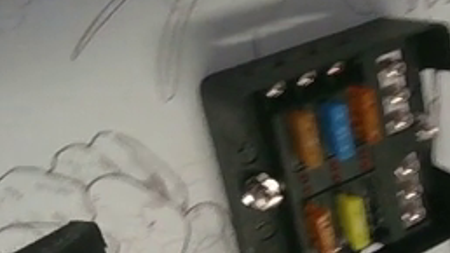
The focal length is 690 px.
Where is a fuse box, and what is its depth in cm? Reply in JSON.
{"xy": [334, 164], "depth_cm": 24.1}
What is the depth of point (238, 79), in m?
0.227
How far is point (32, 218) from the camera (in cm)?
21.9
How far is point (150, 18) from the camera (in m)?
0.222
